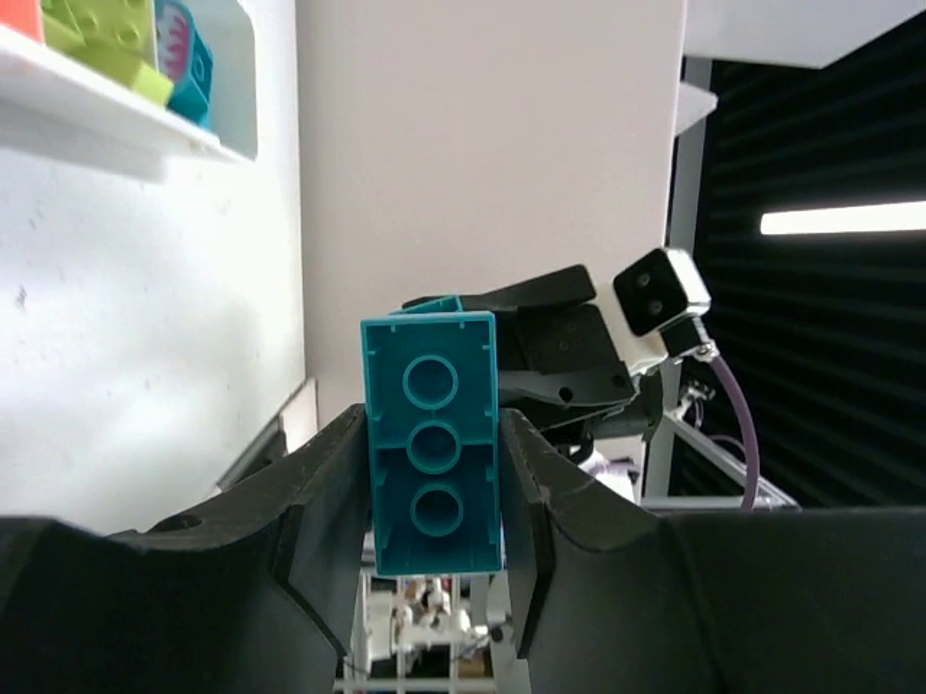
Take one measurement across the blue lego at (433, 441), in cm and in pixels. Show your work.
Actual span: about 6.3 cm
Edges: (427, 313), (441, 572)
Apparent span = sqrt((441 - 427)^2 + (572 - 313)^2) = 259 px
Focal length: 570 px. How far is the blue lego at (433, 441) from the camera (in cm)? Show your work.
Depth = focal length * actual span / apparent span = 570 * 6.3 / 259 = 13.9 cm
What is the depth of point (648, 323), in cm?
32.9
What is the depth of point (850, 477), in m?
2.690
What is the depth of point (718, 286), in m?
3.557
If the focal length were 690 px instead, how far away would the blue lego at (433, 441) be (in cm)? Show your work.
Depth = focal length * actual span / apparent span = 690 * 6.3 / 259 = 16.8 cm
